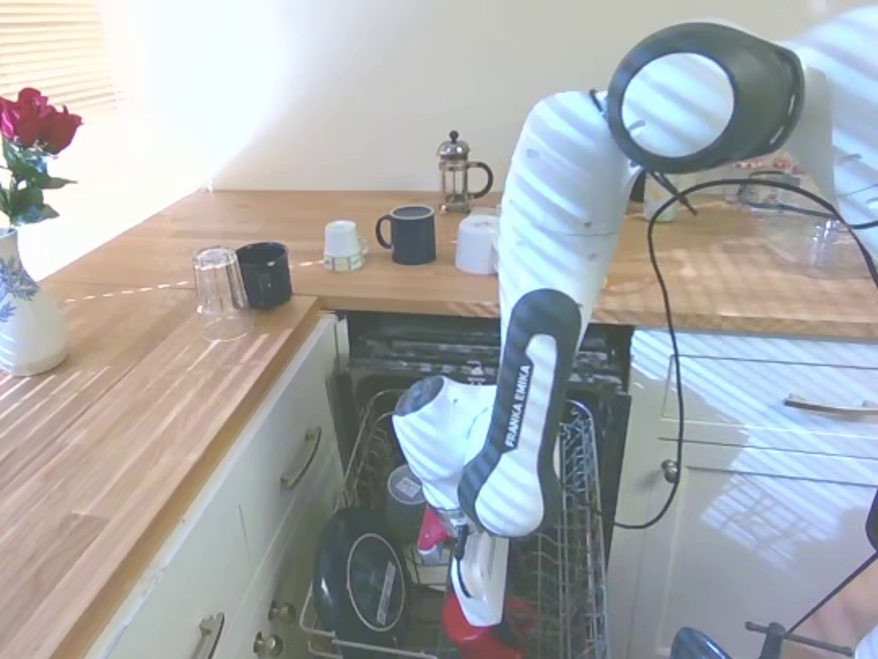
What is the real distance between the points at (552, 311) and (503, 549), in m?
0.379
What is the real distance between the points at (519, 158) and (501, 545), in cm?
48.5
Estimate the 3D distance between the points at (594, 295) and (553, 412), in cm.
11.3
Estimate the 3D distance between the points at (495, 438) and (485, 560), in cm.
20.9
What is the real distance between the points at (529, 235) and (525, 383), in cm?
13.5
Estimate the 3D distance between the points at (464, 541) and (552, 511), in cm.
15.2
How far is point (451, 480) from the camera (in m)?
0.723
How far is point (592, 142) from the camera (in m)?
0.547
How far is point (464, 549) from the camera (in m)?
0.722
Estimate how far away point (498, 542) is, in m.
0.788
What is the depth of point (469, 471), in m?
0.637
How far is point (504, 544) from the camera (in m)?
0.806
